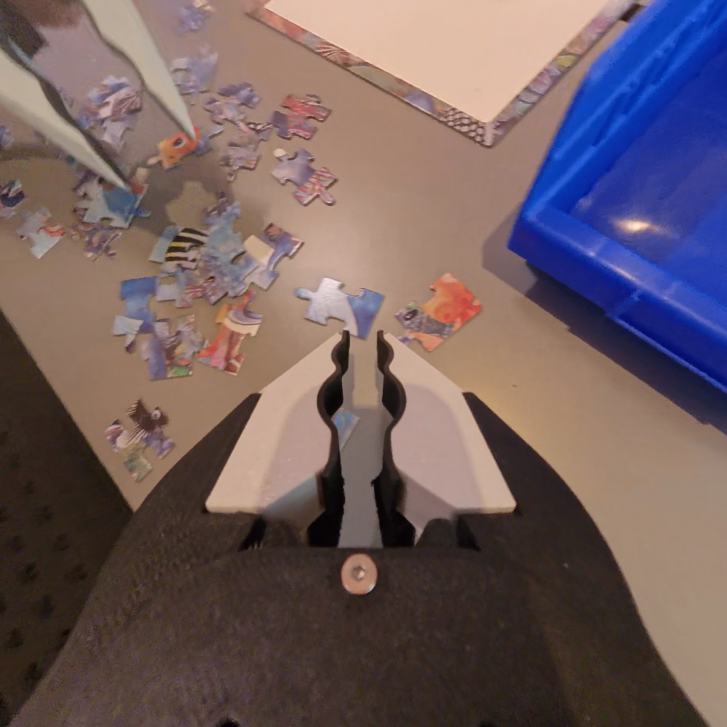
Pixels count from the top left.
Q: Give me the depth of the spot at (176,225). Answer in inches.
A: 9.9 in.
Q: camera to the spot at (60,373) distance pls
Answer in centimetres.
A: 23.3 cm.
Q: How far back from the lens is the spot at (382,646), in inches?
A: 1.7 in.
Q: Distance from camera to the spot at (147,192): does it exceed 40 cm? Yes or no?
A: No.
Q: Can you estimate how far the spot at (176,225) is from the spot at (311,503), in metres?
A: 0.274 m.
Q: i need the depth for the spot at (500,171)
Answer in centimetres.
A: 21.7 cm.
